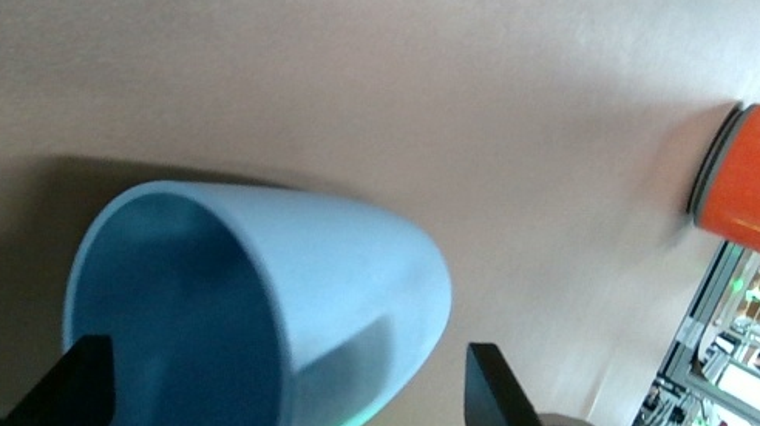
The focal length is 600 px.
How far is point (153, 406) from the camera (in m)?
0.17
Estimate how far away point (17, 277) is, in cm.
14.4
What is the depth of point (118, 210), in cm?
14.6
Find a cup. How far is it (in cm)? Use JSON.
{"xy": [346, 266], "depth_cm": 15.1}
